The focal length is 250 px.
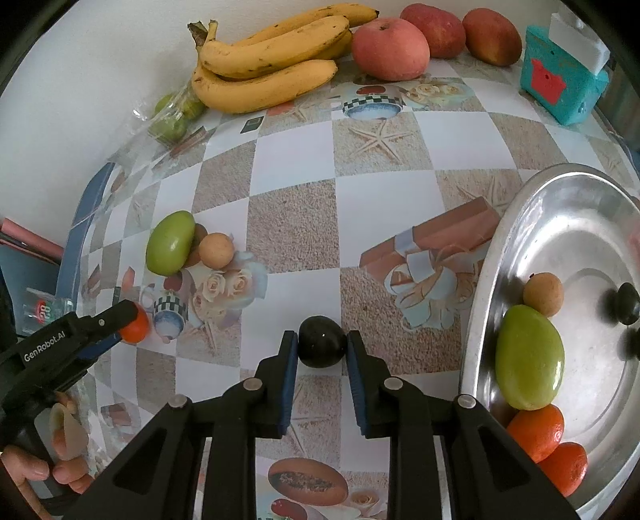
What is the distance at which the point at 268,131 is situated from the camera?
7.34 inches

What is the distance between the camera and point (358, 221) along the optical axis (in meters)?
0.142

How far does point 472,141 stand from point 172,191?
0.274 m

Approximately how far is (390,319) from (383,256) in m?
0.035

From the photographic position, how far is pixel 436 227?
127mm

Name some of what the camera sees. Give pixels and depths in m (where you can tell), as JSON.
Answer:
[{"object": "teal box", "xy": [560, 86]}, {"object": "green mango", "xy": [529, 362]}, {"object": "dark round fruit", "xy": [322, 347], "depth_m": 0.113}, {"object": "brown fruit", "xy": [543, 294]}, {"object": "metal plate", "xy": [520, 223], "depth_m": 0.087}]

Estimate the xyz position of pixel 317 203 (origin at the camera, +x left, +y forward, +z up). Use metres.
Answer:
(0.001, 0.153, 0.046)

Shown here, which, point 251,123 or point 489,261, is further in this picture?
point 251,123

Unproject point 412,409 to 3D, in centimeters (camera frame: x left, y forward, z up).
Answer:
(-2.8, 6.3, -4.1)

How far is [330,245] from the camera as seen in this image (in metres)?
0.145

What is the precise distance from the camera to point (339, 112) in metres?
0.168

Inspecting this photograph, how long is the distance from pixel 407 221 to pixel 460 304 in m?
0.056

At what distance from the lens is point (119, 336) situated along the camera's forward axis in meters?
0.150

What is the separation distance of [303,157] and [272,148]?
0.109ft

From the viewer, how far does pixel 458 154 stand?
0.433ft

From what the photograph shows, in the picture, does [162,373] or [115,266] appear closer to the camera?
[162,373]

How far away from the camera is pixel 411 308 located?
12.3cm

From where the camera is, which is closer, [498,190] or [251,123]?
[498,190]
